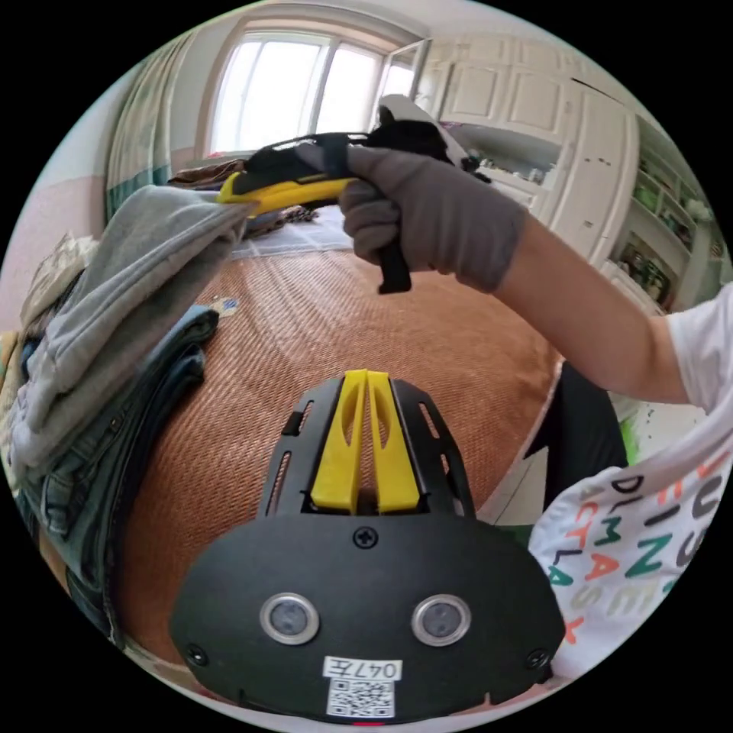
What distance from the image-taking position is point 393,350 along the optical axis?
420 millimetres

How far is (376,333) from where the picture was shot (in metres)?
0.449

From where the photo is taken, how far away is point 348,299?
0.529m

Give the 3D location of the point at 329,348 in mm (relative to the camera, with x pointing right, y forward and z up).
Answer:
(-72, 384, 43)

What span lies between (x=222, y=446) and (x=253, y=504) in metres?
0.085

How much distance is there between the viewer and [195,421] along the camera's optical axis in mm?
229

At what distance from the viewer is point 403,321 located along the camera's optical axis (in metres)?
0.504

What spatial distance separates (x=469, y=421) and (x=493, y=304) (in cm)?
63.3

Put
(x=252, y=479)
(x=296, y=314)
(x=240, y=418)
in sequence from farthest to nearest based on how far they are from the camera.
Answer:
(x=296, y=314)
(x=240, y=418)
(x=252, y=479)

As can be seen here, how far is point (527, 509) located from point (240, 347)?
58.76 inches

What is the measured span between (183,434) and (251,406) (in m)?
0.105

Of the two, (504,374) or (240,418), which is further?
(504,374)

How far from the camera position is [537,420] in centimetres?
40.1

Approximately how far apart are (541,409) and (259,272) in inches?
34.01

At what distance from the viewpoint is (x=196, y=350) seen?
0.297 metres

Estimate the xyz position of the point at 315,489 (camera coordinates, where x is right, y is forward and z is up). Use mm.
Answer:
(-18, 64, -39)

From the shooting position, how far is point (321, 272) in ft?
2.036

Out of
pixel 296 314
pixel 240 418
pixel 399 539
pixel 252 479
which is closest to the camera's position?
pixel 399 539

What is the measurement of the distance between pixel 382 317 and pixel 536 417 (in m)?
0.438

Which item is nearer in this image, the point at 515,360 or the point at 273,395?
the point at 273,395

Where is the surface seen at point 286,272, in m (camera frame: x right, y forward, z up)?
(-0.249, 0.582, 0.300)

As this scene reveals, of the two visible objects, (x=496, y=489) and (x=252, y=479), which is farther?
(x=496, y=489)

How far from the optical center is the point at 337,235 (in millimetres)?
984
